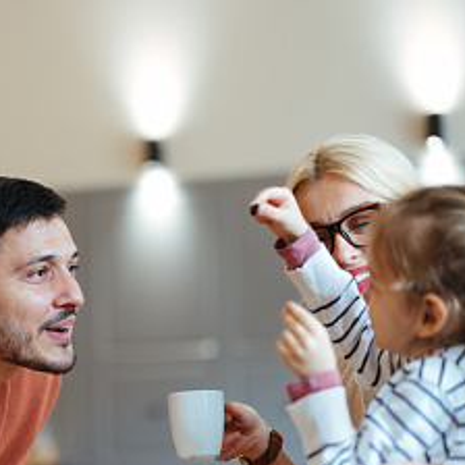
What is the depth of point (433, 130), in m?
5.680
